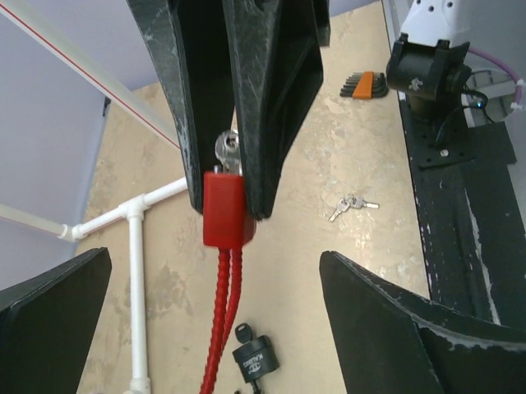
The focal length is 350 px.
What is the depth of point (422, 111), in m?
0.499
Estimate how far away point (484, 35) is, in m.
0.534
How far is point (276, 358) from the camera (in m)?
0.502
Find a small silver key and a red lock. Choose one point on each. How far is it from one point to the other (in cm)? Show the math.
Small silver key: pixel (343, 204), depth ≈ 54.8 cm
Red lock: pixel (228, 222), depth ≈ 13.8 cm
Gap in the image plane ≈ 17.5 cm
Depth gap = 54.8 - 13.8 = 41.0 cm
Total distance = sqrt(gap in the image plane^2 + depth gap^2) = sqrt(17.5^2 + 41.0^2) = 44.6 cm
